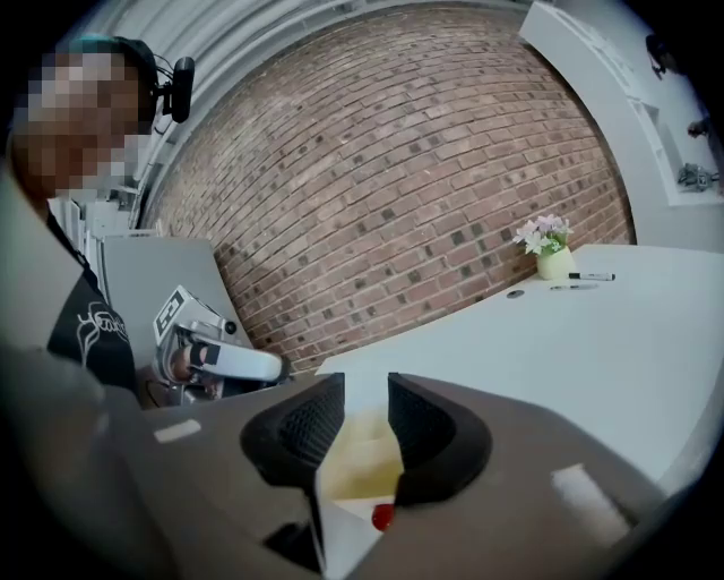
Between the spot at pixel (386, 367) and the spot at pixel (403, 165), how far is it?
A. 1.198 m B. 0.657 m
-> B
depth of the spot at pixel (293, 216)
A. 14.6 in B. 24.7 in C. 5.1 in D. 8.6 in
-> B
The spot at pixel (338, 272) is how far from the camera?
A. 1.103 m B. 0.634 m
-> B
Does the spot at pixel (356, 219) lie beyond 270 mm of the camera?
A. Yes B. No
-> A
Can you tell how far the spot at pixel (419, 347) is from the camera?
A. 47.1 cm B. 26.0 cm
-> A
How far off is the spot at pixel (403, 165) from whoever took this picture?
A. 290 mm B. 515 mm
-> B
